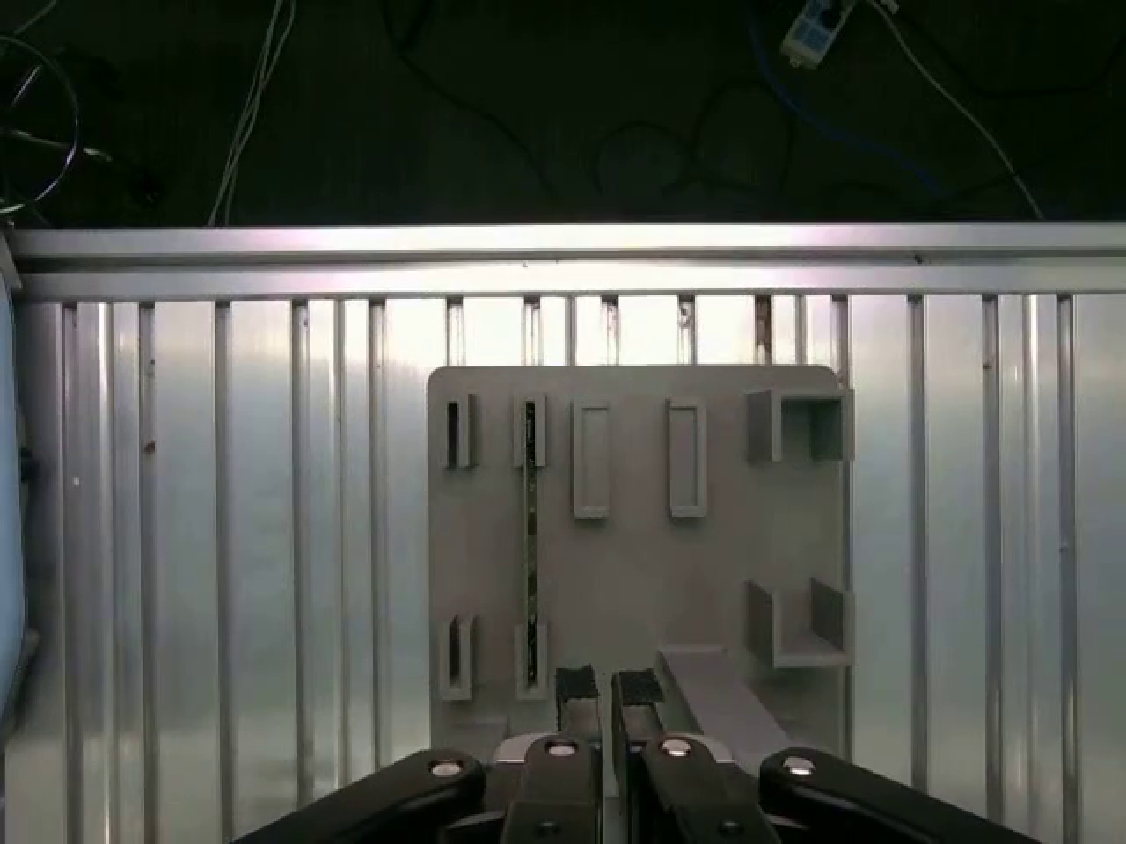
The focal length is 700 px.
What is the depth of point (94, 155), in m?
1.168
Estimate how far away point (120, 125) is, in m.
1.180
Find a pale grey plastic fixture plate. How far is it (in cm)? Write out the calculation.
Pixel: (690, 482)
Edge pixels: (430, 561), (844, 558)
Size in pixels = √((844 − 430)² + (561 − 558)²) = 414 px
Real size ≈ 20.8 cm
Depth = focal length × real size / size in pixels = 700 × 20.8 / 414 = 35.2 cm
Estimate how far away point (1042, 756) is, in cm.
35.6
